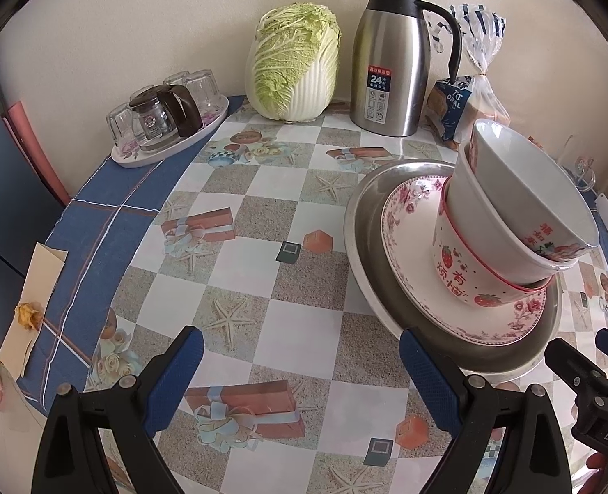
Measured from the camera, the spot at (167, 275) is 0.243 m away.
Measured from the camera, the spot at (396, 228) is 0.216 m away.
Measured from the camera, the spot at (125, 191) is 0.332 m away.
Measured from the camera, the spot at (394, 122) is 0.356 m away.
Measured from the camera, the spot at (242, 384) is 0.181 m away.
